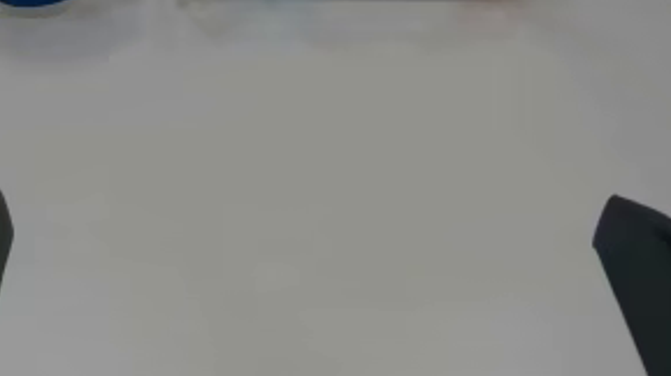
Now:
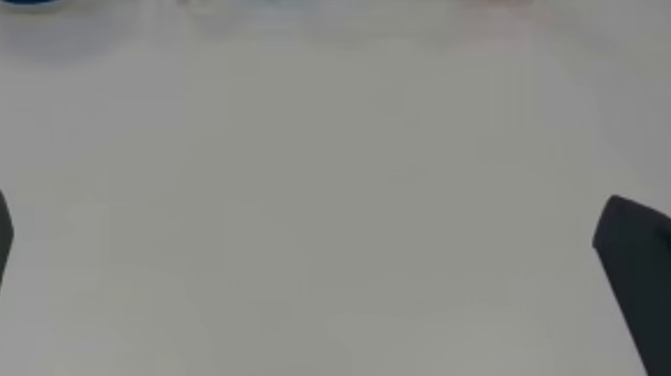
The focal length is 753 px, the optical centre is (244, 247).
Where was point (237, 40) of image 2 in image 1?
[237, 43]
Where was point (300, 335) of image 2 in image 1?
[299, 335]
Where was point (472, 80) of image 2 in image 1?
[470, 82]
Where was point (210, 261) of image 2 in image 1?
[209, 262]
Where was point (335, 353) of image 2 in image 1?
[334, 354]
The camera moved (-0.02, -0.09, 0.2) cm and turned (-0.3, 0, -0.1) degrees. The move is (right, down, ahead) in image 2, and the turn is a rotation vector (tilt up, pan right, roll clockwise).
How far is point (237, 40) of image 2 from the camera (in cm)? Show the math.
Match in image 1: (237, 43)
Lens distortion: small
With the camera's turn undone = (237, 43) rotated by (0.3, 0, 0.1) degrees = (237, 39)
Disparity in y = 39 − 40 = -1 px, too small to triangulate
Estimated depth ≈ 45.3 cm
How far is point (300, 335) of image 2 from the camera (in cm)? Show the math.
Match in image 1: (299, 335)
Lens distortion: small
With the camera's turn undone = (299, 335) rotated by (0.3, 0, 0.1) degrees = (299, 331)
Disparity in y = 331 − 335 = -4 px, too small to triangulate
Estimated depth ≈ 28.5 cm
